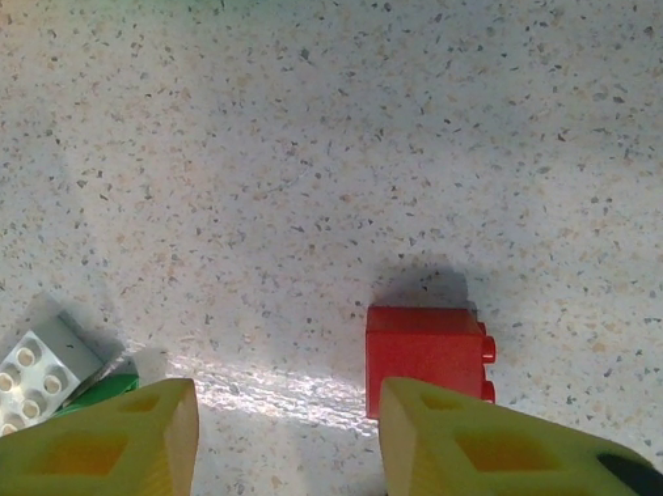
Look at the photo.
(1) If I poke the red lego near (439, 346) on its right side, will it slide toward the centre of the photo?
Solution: yes
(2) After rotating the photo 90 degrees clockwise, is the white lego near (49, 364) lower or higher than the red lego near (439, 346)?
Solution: higher
